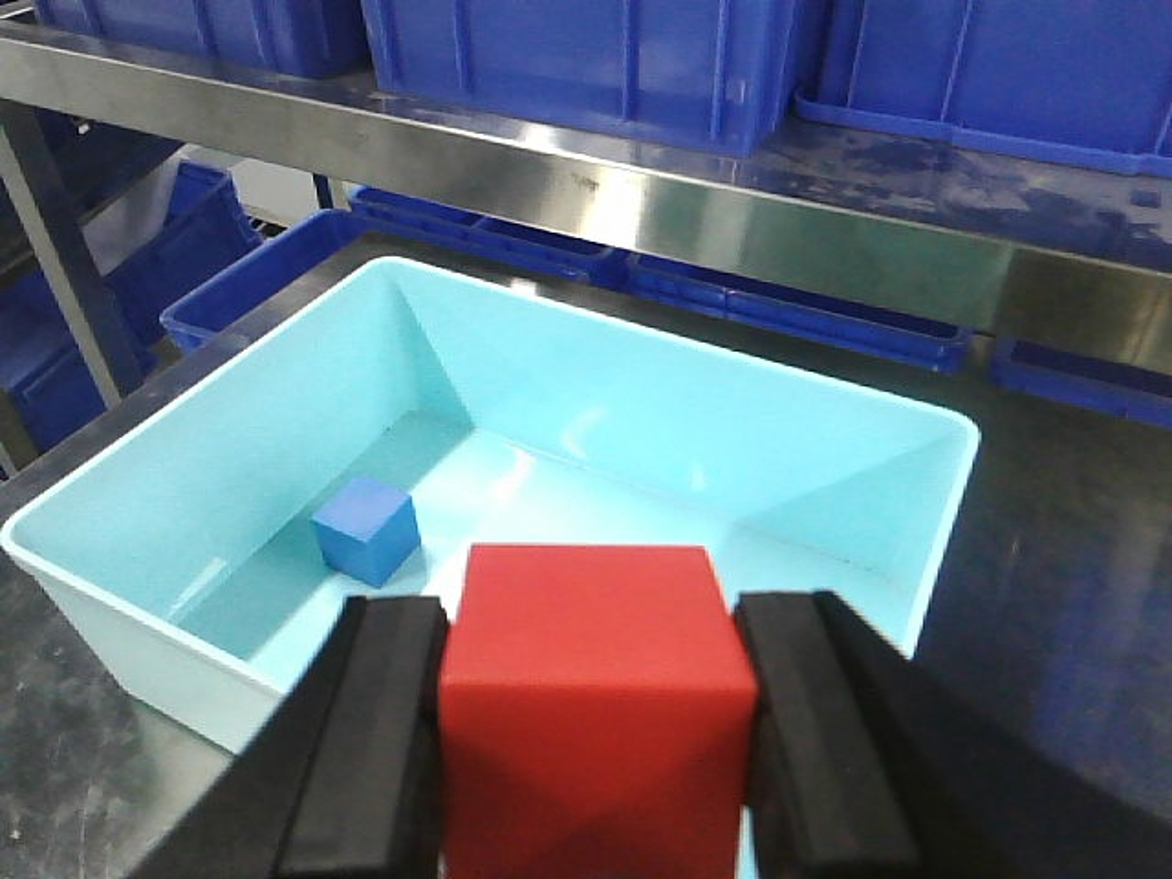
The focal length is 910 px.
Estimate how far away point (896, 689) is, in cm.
8.8
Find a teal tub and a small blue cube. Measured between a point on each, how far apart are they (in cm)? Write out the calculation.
Teal tub: at (110, 552), depth ≈ 38.2 cm
Small blue cube: at (368, 531), depth ≈ 41.9 cm
Offset across the image ≈ 9.9 cm
Depth offset = 41.9 - 38.2 = 3.7 cm
Distance = √(offset across the image² + depth offset²) = √(9.9² + 3.7²) = 10.6 cm
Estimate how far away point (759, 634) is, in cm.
10.5
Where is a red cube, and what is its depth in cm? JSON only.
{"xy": [590, 641], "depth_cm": 10.3}
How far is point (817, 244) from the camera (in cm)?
55.5
